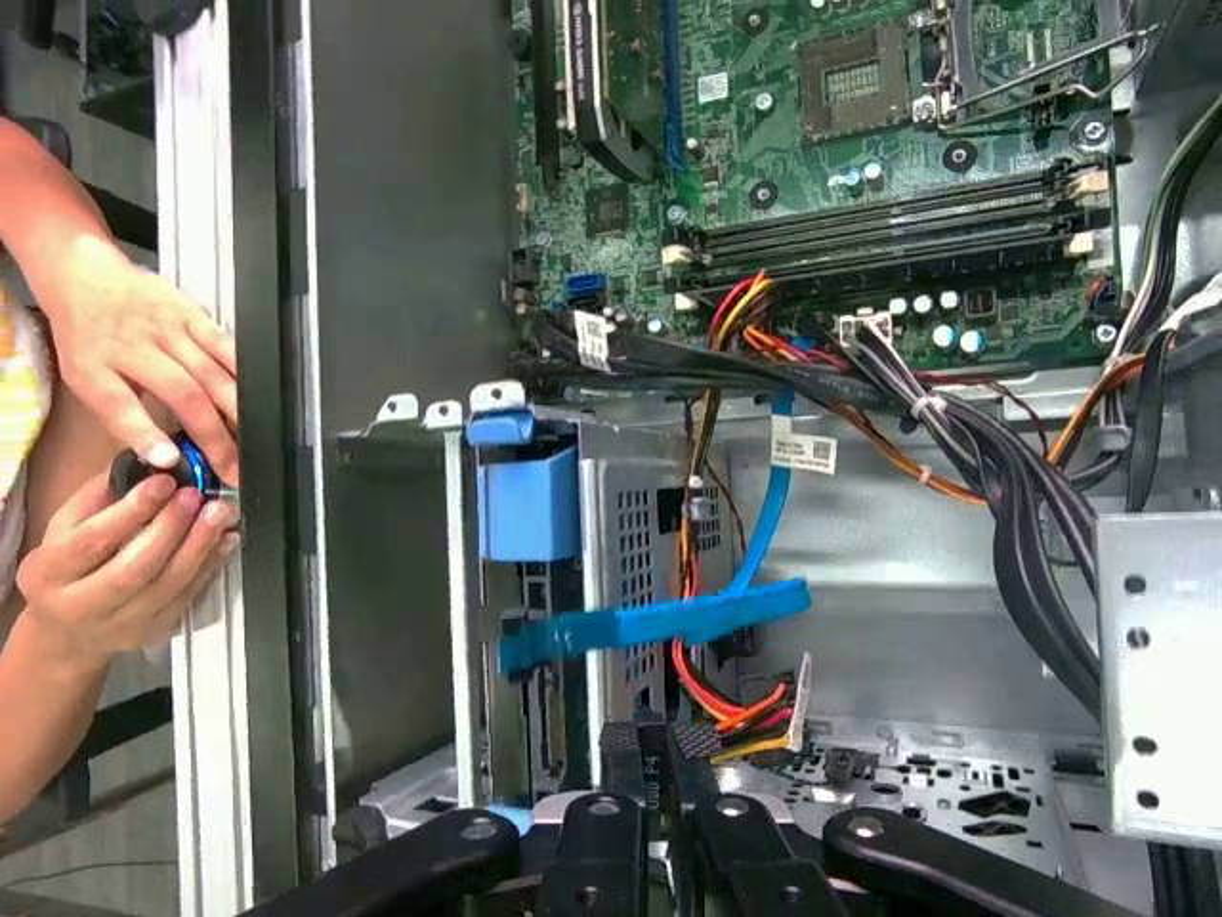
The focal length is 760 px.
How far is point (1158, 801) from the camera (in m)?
0.140
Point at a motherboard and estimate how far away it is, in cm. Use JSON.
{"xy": [902, 157], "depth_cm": 29.2}
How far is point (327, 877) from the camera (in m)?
0.095
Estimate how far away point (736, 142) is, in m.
0.321
